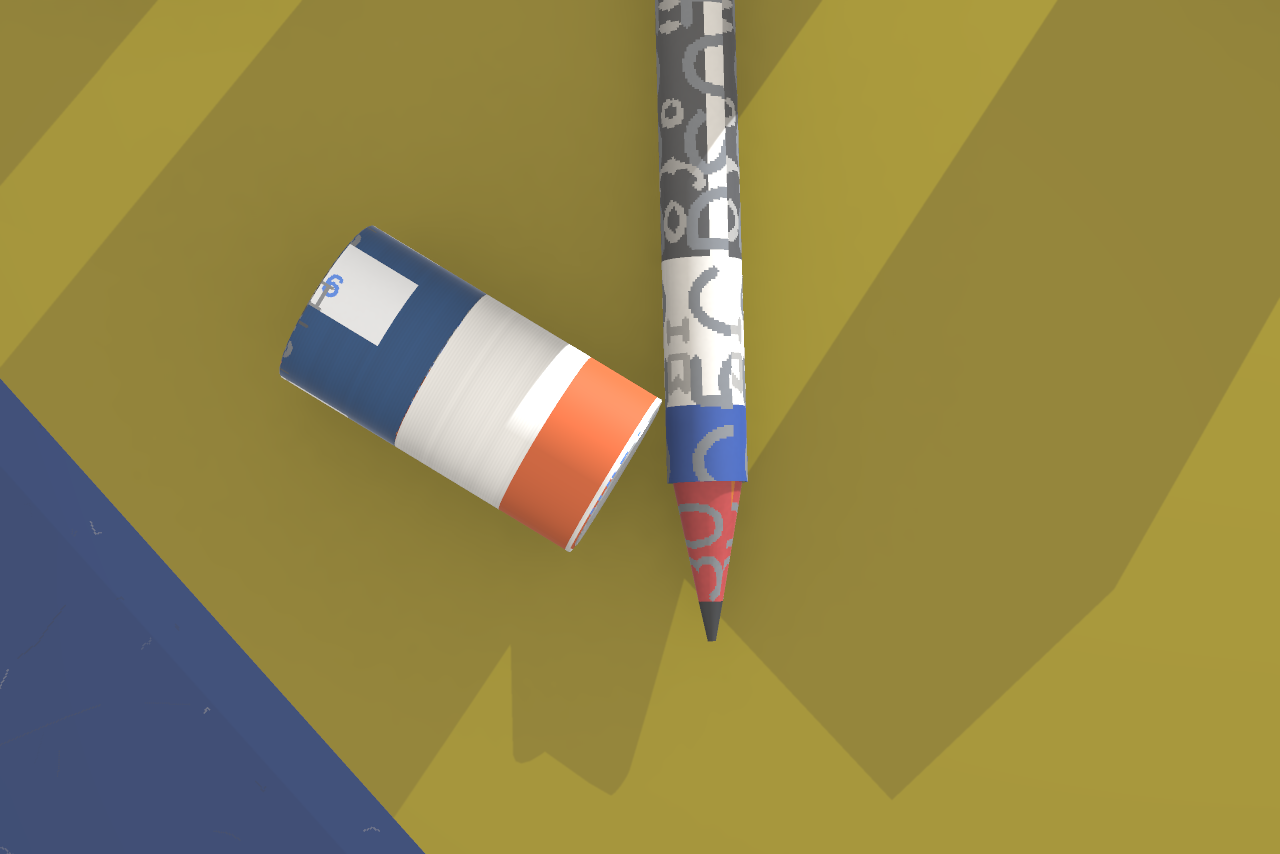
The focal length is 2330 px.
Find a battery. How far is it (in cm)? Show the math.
Location: (467, 386)
Edges: (314, 293), (618, 477)
Span in the image = sqrt((618 - 314)**2 + (477 - 293)**2) = 355 px
True span ~ 5.0 cm
Distance = focal length * true span / span in the image = 2330 * 5.0 / 355 = 32.8 cm
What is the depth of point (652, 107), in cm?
35.7
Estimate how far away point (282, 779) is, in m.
0.910
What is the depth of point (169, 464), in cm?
35.3
